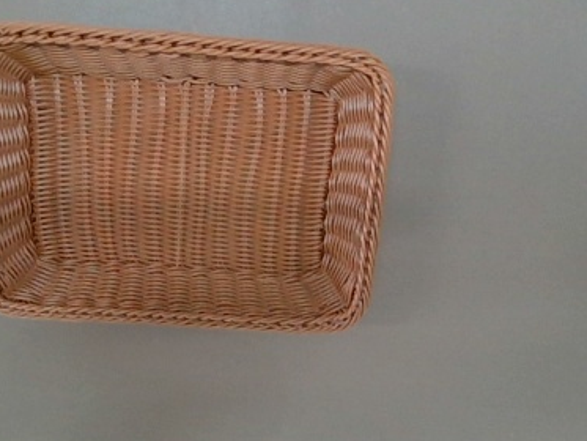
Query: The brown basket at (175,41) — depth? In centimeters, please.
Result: 48 cm.
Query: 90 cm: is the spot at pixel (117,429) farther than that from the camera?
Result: No.
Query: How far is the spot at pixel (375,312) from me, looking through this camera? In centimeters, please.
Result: 62 cm.
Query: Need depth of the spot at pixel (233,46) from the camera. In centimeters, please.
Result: 48 cm.
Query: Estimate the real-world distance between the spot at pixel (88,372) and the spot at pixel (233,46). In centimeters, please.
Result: 35 cm.
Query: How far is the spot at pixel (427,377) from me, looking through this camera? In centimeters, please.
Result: 64 cm.
